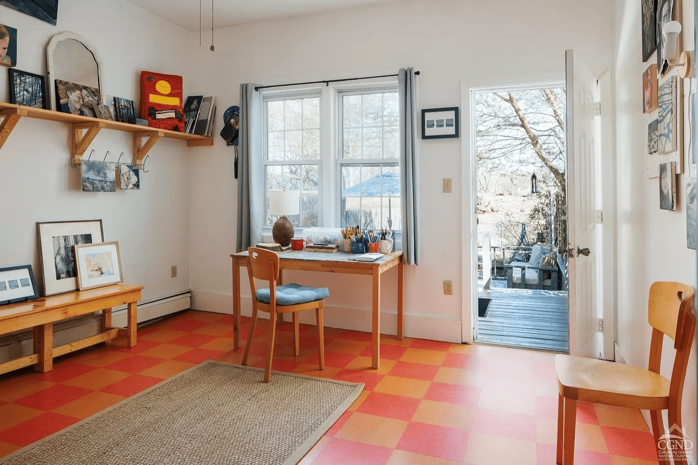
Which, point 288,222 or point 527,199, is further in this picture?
point 527,199

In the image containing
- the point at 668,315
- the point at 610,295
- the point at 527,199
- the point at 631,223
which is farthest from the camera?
the point at 527,199

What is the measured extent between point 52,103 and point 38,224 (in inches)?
34.4

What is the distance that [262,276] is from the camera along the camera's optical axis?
296cm

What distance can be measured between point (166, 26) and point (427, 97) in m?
2.60

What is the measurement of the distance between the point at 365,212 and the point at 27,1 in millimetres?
2887

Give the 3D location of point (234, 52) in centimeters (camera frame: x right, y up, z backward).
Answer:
(-111, 175, -443)

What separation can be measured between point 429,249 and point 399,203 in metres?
0.48

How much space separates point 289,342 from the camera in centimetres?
370

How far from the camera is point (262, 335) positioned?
388cm

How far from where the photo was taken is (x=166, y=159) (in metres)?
4.40

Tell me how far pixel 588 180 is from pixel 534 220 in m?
4.35

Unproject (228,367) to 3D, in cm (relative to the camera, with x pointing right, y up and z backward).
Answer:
(-83, -93, -315)

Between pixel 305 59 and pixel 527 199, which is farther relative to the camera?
pixel 527 199

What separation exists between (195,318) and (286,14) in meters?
2.97

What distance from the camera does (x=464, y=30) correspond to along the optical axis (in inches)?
142

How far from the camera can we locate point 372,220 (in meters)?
4.04

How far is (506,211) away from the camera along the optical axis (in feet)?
23.8

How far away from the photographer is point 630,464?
78.1 inches

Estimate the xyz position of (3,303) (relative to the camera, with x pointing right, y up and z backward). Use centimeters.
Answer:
(-220, -45, -291)

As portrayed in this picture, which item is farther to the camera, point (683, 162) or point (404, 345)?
point (404, 345)

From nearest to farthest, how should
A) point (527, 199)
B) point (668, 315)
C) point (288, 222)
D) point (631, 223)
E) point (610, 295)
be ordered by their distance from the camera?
point (668, 315) < point (631, 223) < point (610, 295) < point (288, 222) < point (527, 199)

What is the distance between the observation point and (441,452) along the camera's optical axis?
2094mm
